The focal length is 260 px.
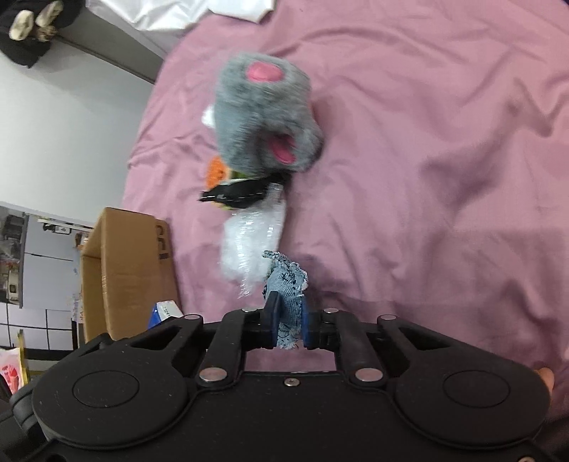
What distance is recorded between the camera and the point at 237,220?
195mm

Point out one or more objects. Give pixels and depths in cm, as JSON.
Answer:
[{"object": "denim scrap", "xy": [287, 291], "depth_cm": 13.2}]

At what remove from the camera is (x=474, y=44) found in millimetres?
125

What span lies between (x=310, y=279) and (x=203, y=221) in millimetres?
149

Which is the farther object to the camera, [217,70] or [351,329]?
[217,70]

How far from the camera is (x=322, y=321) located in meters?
0.099

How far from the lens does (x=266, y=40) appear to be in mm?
257

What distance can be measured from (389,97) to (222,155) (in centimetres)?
12.9

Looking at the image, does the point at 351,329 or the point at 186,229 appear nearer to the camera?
the point at 351,329

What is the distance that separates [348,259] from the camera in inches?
6.50

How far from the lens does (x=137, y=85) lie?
1.200 metres

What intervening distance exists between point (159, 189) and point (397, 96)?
334mm

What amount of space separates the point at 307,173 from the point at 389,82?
0.095 m

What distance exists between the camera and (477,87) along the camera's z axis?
0.121 meters

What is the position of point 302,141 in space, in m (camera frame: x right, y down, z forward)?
(0.007, -0.063, 0.172)

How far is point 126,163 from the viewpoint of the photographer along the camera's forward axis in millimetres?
1226

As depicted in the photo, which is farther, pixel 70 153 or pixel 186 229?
pixel 70 153

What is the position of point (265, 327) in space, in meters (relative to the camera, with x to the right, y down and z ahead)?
(-0.010, 0.034, 0.094)
